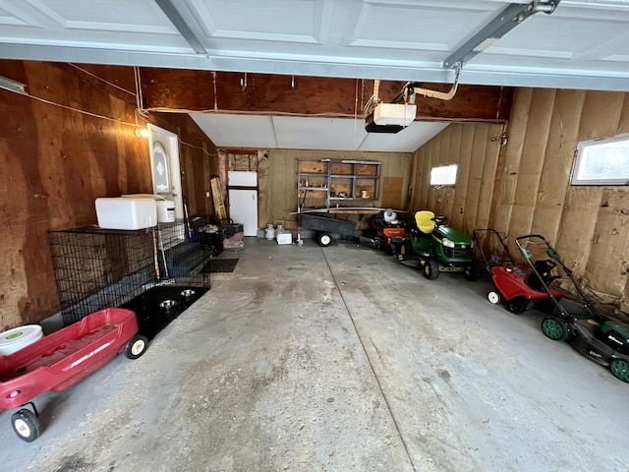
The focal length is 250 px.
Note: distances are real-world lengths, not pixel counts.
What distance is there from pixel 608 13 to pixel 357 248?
189 inches

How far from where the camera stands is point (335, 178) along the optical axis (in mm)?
6422

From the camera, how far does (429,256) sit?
12.4 ft

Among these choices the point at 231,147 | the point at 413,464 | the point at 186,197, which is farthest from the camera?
the point at 231,147

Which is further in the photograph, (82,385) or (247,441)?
(82,385)

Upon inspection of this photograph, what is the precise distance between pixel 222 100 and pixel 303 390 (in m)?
3.48

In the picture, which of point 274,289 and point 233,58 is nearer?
point 233,58

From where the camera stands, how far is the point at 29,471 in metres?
1.11

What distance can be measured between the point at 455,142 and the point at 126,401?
223 inches

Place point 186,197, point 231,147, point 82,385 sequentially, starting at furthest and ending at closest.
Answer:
1. point 231,147
2. point 186,197
3. point 82,385

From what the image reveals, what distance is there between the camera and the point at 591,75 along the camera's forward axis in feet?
4.42

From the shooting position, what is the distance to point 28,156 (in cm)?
188

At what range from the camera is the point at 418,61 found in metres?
1.29

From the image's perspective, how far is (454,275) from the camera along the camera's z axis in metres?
3.88

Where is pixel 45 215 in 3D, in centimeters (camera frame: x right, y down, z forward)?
(-217, -16, 201)

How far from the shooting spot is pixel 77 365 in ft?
4.79

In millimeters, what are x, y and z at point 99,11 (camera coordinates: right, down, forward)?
(-808, -845, 938)

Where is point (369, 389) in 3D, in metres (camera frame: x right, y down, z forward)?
(0.36, 1.00, 1.62)

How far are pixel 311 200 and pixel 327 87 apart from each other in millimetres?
3280

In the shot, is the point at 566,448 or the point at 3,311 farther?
the point at 3,311

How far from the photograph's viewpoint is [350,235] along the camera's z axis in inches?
231

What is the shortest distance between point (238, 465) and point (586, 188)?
385 centimetres

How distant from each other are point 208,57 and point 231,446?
1.93 meters
